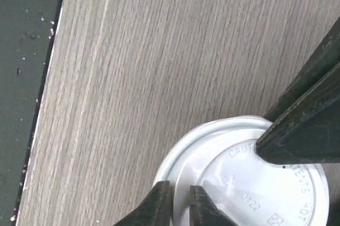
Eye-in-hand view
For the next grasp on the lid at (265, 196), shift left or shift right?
right
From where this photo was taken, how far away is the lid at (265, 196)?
155 millimetres
